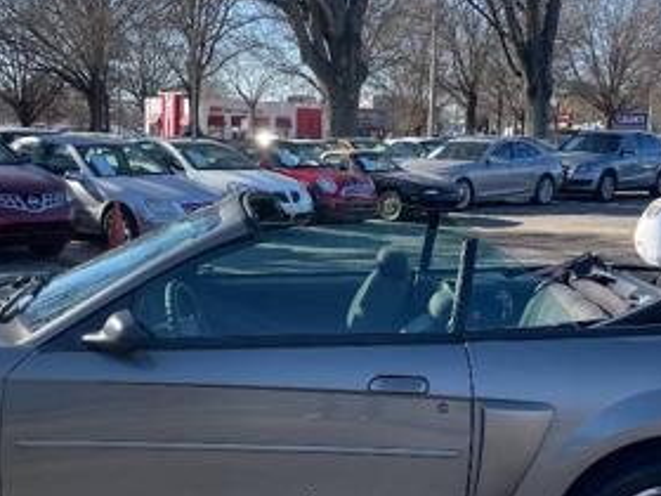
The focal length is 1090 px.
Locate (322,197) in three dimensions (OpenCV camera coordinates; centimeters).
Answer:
(-14, -82, 1796)

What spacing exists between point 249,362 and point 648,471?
1286mm

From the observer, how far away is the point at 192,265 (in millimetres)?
3586

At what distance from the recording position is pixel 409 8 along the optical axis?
170ft

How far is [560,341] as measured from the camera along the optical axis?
3.47 meters

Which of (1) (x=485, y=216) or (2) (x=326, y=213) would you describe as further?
(1) (x=485, y=216)

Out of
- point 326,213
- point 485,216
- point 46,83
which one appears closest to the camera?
point 326,213

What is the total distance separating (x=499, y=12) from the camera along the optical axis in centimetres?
3927

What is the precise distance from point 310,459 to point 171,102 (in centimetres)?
4966

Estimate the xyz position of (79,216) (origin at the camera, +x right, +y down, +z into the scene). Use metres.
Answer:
(-3.28, -0.41, 14.20)

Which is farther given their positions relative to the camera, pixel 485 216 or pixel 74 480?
pixel 485 216

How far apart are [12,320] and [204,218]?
2.54 feet

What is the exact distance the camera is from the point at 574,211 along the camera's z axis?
23.4 meters

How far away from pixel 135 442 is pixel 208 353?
361 mm

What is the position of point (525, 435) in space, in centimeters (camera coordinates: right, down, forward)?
(60, 58, 336)

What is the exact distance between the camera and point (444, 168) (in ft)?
77.2

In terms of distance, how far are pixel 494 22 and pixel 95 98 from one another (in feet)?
61.7

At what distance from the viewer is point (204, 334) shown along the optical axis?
351 centimetres

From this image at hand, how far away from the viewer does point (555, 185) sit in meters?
25.5

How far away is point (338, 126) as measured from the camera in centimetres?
2884

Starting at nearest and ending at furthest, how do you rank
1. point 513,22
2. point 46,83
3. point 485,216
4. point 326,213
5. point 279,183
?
point 326,213
point 279,183
point 485,216
point 513,22
point 46,83

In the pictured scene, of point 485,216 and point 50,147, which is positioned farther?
point 485,216

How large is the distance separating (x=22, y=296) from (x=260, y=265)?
0.93 m
